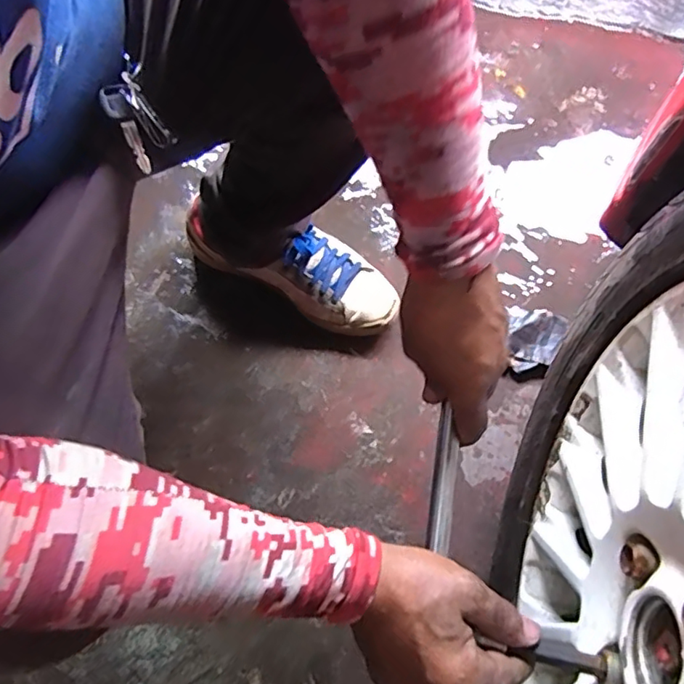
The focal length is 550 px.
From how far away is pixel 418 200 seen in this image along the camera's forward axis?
0.307 metres

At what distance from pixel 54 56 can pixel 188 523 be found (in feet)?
0.904

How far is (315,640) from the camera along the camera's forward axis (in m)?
0.546

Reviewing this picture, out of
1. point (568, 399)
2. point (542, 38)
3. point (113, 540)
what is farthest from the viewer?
point (542, 38)

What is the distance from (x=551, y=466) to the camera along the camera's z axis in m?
0.513

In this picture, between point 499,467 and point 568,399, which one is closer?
point 568,399

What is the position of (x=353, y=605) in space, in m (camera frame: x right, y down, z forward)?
(0.007, 0.153, 0.321)

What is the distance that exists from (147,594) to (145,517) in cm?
3.7

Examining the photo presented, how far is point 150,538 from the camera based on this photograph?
280 mm

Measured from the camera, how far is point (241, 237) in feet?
1.945

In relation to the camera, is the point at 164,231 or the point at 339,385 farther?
the point at 164,231

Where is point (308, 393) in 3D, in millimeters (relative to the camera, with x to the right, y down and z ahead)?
(-40, 62, 659)

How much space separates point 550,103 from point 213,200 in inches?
24.23

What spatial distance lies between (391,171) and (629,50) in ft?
2.943

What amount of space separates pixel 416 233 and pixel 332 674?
44.4 centimetres

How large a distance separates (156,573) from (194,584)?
0.072 ft

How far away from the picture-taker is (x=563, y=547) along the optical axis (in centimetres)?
48.1

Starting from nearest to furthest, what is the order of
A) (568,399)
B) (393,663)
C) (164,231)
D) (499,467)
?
1. (393,663)
2. (568,399)
3. (499,467)
4. (164,231)

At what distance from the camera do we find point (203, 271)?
728 millimetres

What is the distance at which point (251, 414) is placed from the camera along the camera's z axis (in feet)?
2.125

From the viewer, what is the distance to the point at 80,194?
1.215 ft

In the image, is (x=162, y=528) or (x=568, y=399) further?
(x=568, y=399)

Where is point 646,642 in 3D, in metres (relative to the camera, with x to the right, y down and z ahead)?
(0.181, 0.179, 0.328)
